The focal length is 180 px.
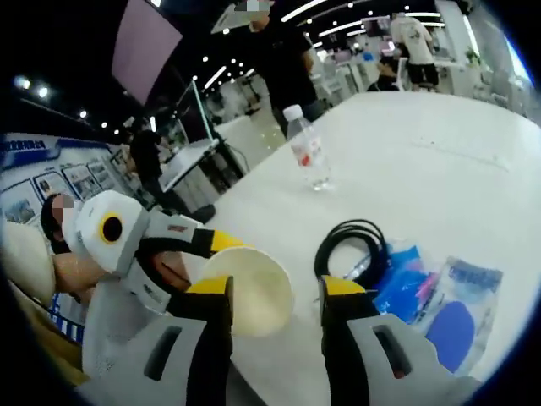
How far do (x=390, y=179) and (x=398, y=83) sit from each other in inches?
85.69

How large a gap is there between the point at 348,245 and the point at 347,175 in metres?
0.178

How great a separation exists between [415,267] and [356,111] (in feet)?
2.296

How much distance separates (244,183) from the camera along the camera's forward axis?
56.0 centimetres

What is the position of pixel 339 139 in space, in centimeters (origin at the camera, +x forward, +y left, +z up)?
(50.4, -20.0, 18.4)

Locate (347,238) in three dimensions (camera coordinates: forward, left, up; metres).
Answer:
(0.248, -0.109, -0.057)

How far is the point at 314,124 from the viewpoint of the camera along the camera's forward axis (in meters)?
0.707

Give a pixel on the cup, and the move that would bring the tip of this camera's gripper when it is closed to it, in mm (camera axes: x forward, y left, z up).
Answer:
[253,288], offset (-11, 26, -8)

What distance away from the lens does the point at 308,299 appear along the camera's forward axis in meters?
0.211

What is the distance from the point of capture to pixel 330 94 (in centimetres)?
243.5

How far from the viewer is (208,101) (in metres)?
4.376

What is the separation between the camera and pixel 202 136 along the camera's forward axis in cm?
60.9

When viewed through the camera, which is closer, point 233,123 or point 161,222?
point 161,222

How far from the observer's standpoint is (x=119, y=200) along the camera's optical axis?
0.397 feet

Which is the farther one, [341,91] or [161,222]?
[341,91]

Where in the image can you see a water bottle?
(307, 151)

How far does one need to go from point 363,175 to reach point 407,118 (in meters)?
0.347

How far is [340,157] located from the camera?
431 millimetres

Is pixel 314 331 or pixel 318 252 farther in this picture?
pixel 318 252

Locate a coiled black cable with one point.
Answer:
(352,245)
